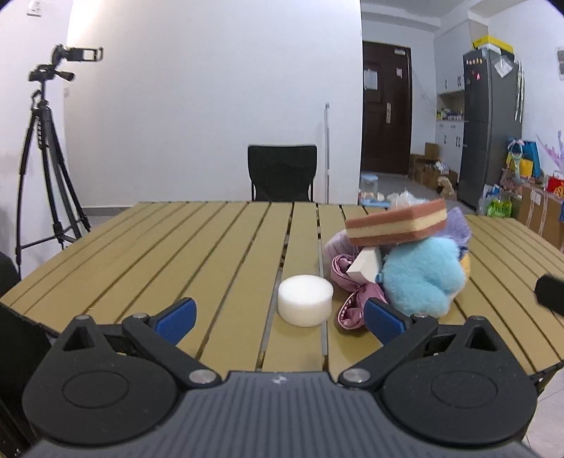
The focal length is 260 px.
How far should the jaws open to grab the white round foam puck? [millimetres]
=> 58 mm
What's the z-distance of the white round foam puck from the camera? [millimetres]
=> 270 mm
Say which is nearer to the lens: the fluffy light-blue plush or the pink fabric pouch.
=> The fluffy light-blue plush
